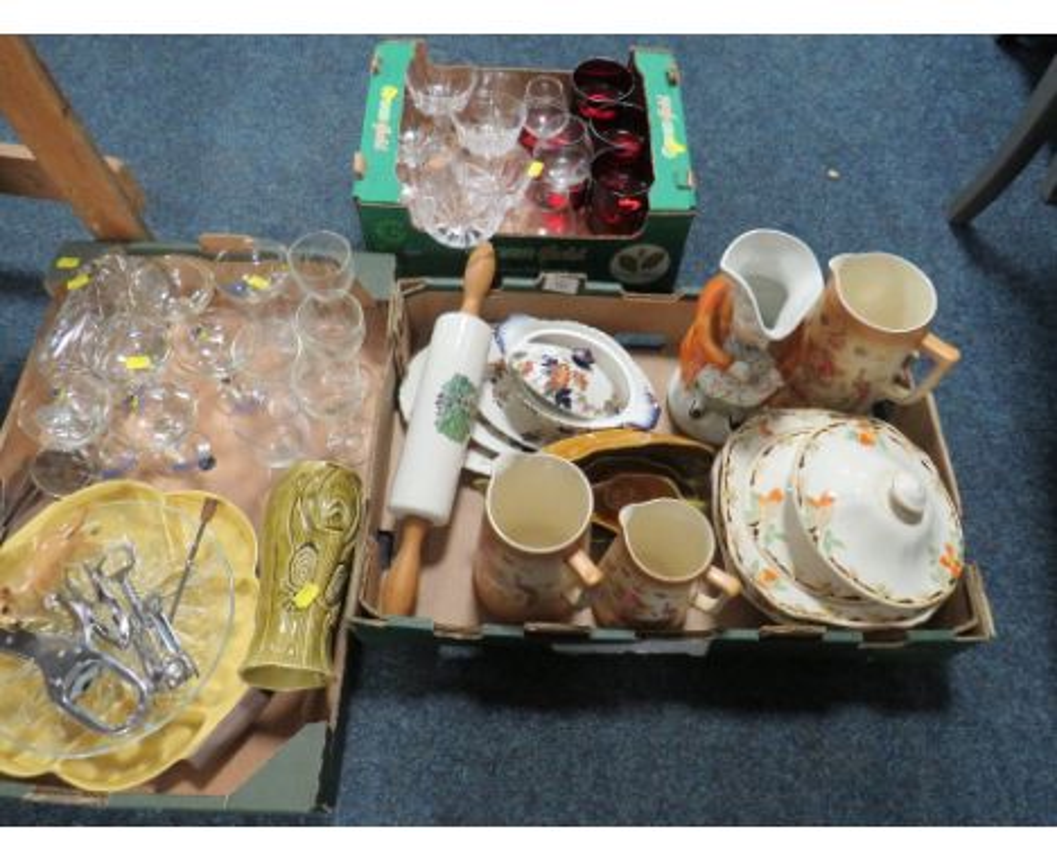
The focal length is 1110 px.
Prompt: From this vantage point, how far off is the ceramic rolling pin @ (x=441, y=428)? (Unit: inches) Roughly is fine.
Response: 46 inches

Prompt: Is it the green cardboard box @ (x=511, y=247) or the ceramic jug @ (x=744, y=333) that's farther from the camera?
Response: the green cardboard box

Prompt: Can you tell how far the floral ceramic platter @ (x=744, y=538) is from the camera? (Unit: inches) Roughly is fine.
Response: 43 inches

Prompt: Which is nearer to us in this shot, point (x=832, y=486) or point (x=254, y=179)?
Response: point (x=832, y=486)

